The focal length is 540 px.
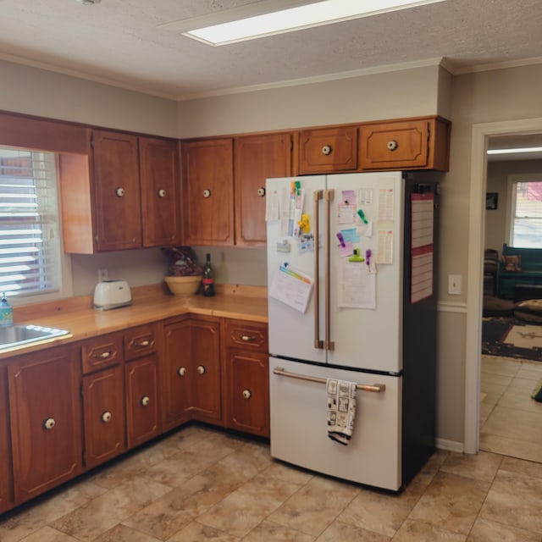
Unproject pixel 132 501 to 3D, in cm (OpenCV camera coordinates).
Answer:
(-73, 122, 285)

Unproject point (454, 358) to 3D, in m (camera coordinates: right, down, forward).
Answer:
(1.17, 0.56, 3.43)

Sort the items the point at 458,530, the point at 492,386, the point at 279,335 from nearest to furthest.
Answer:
the point at 458,530
the point at 279,335
the point at 492,386

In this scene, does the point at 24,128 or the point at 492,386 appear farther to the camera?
the point at 492,386

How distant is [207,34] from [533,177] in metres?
7.58

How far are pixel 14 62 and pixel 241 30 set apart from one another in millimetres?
1315

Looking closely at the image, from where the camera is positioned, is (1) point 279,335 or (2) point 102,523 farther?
(1) point 279,335

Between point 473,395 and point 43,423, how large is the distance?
2.54 meters

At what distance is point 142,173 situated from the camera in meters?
3.75

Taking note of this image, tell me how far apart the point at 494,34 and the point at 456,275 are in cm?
141

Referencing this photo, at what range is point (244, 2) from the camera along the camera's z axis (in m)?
2.16

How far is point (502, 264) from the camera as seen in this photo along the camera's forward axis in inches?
336

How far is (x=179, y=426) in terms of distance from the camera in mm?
3773

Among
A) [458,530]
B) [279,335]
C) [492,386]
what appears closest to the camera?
[458,530]

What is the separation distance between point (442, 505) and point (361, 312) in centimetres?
109

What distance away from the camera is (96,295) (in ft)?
11.9

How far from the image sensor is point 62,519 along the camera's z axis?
8.84ft

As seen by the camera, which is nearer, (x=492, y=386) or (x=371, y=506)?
(x=371, y=506)

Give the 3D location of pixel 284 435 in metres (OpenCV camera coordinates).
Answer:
(0.08, 0.99, 3.23)

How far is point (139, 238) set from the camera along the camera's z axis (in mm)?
3738

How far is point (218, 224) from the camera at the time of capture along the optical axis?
12.9 ft

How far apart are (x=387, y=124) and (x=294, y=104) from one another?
26.6 inches

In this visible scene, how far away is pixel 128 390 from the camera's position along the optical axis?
3305 mm
